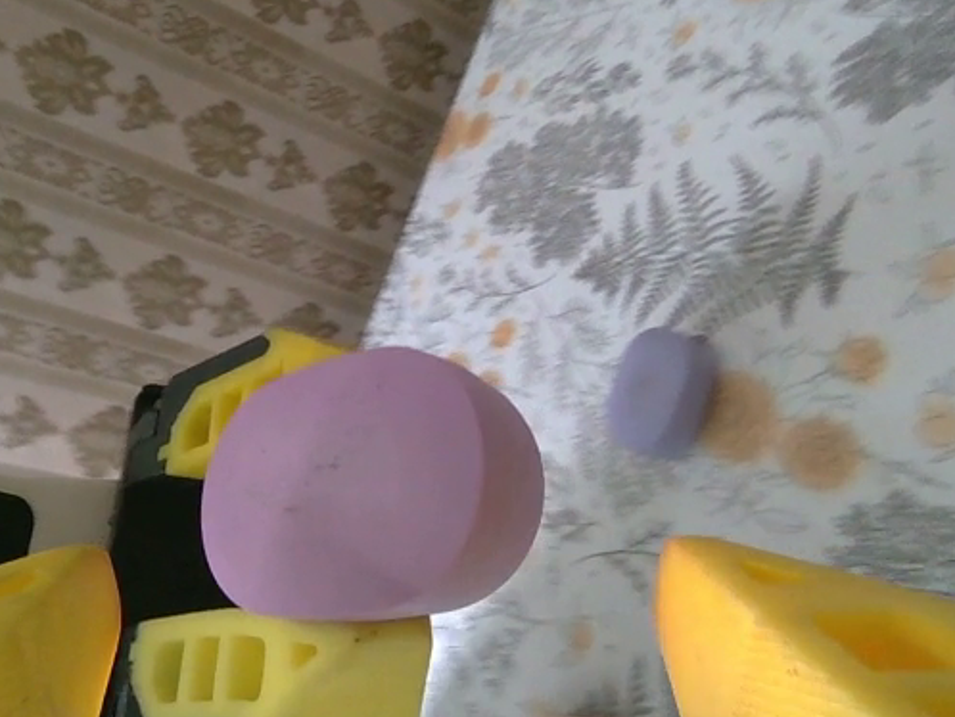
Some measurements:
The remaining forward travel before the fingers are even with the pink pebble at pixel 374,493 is 1.6 centimeters.
